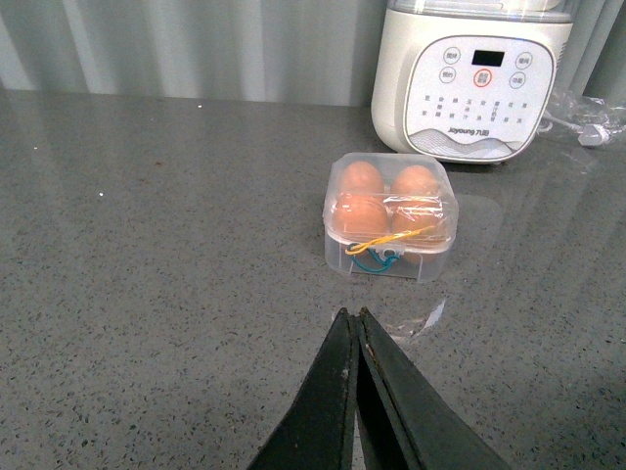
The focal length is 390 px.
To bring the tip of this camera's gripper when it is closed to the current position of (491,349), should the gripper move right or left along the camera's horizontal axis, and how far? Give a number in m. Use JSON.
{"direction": "right", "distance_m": 0.108}

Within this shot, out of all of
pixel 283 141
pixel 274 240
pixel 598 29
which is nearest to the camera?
pixel 274 240

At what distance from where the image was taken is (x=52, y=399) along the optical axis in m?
0.212

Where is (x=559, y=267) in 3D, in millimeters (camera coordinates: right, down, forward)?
(211, 23, 331)

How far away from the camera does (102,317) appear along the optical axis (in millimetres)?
263

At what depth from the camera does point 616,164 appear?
1.750ft

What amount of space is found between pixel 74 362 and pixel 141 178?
256 millimetres

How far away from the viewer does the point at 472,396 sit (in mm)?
225

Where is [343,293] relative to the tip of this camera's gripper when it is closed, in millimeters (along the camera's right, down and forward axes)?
(14, 18, 191)

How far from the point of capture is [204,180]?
439mm

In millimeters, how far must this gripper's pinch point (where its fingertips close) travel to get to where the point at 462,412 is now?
156

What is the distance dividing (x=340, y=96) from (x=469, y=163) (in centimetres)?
31.9

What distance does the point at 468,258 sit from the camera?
336 mm

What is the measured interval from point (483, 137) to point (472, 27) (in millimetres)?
116

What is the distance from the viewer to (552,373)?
24.1 centimetres

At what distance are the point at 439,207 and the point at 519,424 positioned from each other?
15.0 centimetres

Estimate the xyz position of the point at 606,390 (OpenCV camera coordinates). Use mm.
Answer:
(177, 90, 233)

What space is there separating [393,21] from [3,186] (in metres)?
0.464

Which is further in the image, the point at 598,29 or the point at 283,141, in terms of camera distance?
the point at 598,29

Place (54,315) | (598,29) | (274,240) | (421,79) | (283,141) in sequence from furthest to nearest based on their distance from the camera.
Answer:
(598,29) → (283,141) → (421,79) → (274,240) → (54,315)

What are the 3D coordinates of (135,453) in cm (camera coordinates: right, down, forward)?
(-8.7, 10.5, 19.1)

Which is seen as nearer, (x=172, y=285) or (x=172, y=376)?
(x=172, y=376)

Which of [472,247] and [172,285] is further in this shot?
[472,247]

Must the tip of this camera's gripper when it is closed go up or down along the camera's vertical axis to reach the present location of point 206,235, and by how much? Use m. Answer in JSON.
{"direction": "up", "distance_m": 0.026}

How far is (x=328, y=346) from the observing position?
82 mm

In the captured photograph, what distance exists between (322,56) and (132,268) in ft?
1.701

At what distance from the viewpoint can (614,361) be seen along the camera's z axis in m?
0.250
